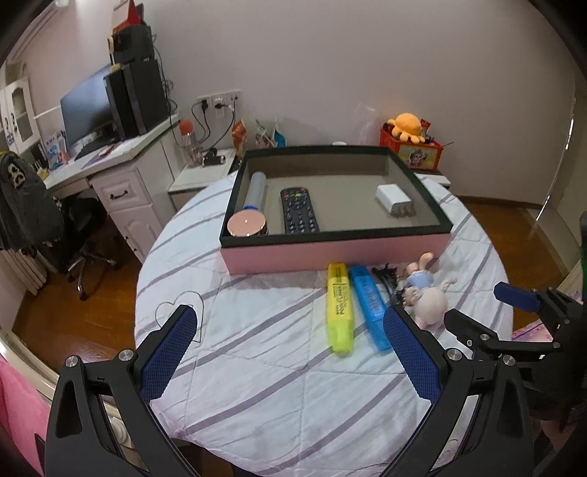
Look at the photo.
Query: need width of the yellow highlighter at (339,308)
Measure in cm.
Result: 2.8 cm
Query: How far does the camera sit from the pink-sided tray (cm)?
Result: 24.4 cm
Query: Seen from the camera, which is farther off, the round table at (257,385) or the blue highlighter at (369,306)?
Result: The blue highlighter
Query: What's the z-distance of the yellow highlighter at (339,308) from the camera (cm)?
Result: 21.3 cm
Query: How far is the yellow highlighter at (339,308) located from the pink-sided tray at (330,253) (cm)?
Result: 6.2 cm
